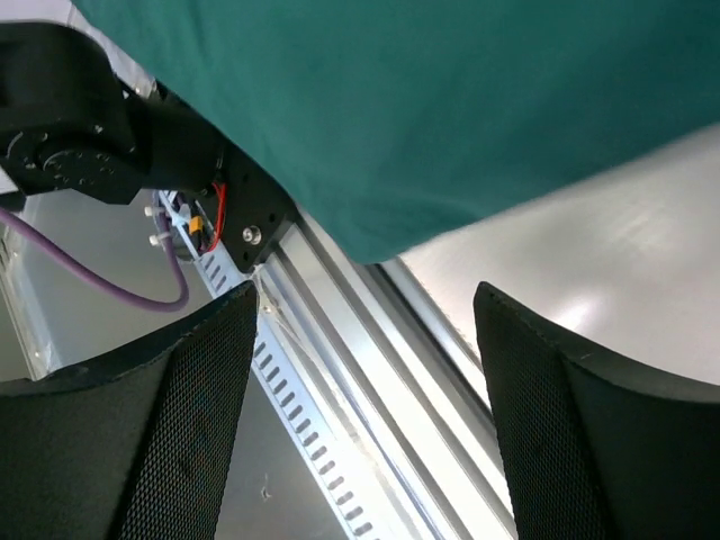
Does point (x=434, y=500) fall at a range of less than 20 inches from the camera? yes
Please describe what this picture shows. A view between two dark, textured gripper fingers shows a green cloth lying over a pale surface, beside metal rails, a curved cable and part of a black robotic mechanism.
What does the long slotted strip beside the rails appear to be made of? Metal or plastic
How far is the rail seen at (x=371, y=371) away from point (x=32, y=82)? Reply in plain English. Approximately 9.5 inches.
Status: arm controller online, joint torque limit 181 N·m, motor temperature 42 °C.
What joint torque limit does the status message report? 181 N·m
Need the farther of point (x=314, y=484) and point (x=538, y=483) from the camera. Reply in plain English. Point (x=314, y=484), I'd say.
Camera distance of the rail seen at (x=371, y=371)? Reply in plain English. Approximately 11.1 inches.
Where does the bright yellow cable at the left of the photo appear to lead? The cable curving at the left is purple, not bright yellow.
